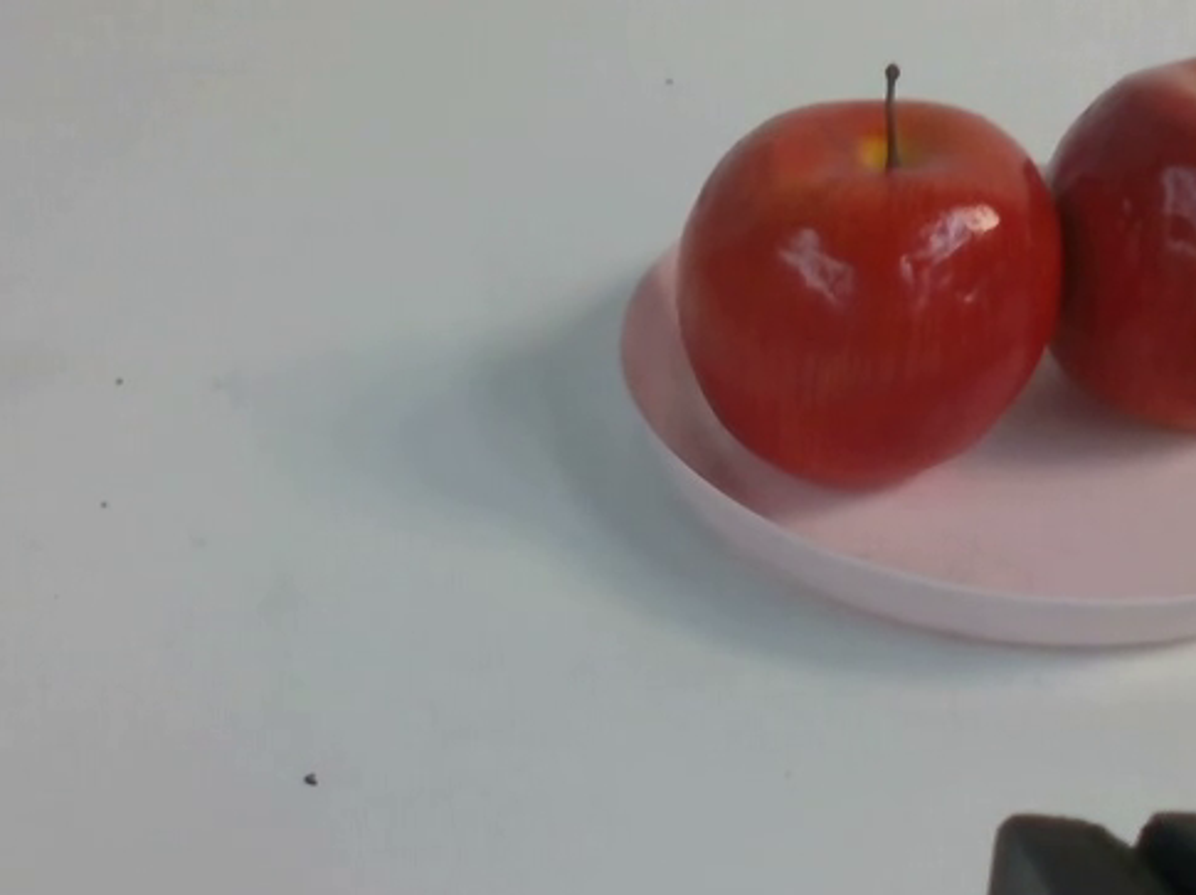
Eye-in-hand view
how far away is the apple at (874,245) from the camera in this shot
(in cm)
Roughly 28.9 centimetres.
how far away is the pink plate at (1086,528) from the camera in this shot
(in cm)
Roughly 32.8 centimetres.
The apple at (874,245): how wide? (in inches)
Roughly 3.2 inches.
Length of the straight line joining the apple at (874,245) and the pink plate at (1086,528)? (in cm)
Roughly 8.6 centimetres.
